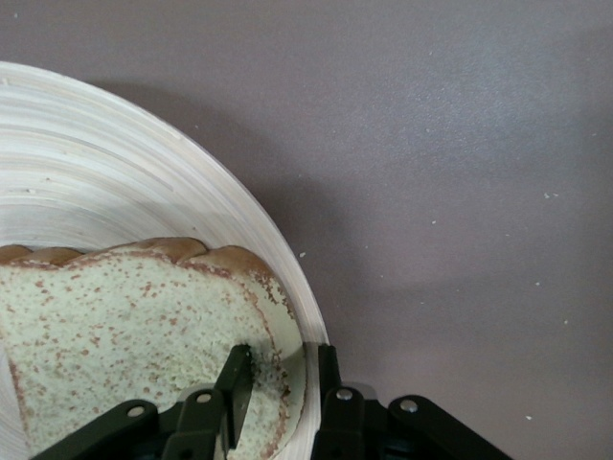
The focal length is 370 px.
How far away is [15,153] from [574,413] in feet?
1.059

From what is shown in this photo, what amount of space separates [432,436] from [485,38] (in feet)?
0.580

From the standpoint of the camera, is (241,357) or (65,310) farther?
(65,310)

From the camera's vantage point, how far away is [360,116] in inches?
7.28

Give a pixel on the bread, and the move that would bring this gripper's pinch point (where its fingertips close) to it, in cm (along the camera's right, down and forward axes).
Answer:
[124,326], offset (-7.5, -1.5, 0.9)

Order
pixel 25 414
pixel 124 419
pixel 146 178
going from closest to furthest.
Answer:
pixel 124 419 < pixel 146 178 < pixel 25 414

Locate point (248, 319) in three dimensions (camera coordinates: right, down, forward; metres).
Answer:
(-0.026, 0.038, 0.161)

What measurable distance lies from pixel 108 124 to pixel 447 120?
0.158m

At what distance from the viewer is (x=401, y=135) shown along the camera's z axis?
0.186 meters

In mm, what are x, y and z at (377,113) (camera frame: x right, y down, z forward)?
(34, -59, 184)

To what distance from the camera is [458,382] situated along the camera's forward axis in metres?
0.207

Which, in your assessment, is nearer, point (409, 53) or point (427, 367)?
point (409, 53)

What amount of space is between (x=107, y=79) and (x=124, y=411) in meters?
0.157

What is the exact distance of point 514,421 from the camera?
21.0 centimetres

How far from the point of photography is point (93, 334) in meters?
0.176

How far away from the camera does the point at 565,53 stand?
17.9cm

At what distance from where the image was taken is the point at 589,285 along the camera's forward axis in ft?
0.646

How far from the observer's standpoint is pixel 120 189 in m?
0.173
